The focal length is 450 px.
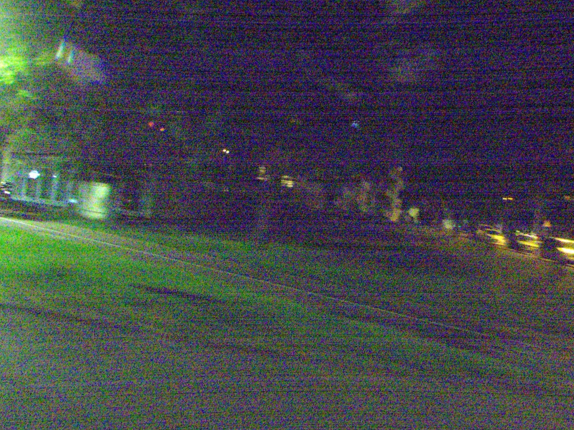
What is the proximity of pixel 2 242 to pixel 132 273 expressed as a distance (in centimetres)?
344

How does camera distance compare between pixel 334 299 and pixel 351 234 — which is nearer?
pixel 334 299

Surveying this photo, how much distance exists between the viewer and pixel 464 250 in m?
24.4

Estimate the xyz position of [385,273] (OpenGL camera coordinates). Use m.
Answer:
(2.95, -1.65, -13.09)

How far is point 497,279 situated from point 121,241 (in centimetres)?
1167

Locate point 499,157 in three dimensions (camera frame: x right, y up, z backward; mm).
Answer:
(5035, 1303, -10175)

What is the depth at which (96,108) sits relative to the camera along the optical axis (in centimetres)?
2215

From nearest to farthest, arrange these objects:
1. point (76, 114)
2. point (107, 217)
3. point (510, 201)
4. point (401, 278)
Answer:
1. point (510, 201)
2. point (401, 278)
3. point (107, 217)
4. point (76, 114)

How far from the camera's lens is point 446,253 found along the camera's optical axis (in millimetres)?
21661

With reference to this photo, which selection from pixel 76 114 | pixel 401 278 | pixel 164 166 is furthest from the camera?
pixel 164 166

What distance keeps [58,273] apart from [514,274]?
1449cm

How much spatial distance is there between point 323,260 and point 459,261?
331 inches

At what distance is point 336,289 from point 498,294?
443cm

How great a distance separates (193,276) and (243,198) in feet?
90.2

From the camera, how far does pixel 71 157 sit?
23.1 meters

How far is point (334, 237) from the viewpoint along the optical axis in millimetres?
24611

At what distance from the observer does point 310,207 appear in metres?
42.4

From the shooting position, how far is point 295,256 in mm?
14200

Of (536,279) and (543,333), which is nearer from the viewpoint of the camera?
(543,333)

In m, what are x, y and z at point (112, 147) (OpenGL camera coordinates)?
(-8.46, 3.16, -23.23)

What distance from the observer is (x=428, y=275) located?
44.1ft

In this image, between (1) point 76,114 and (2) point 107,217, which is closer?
(2) point 107,217

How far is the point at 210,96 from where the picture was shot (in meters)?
12.9
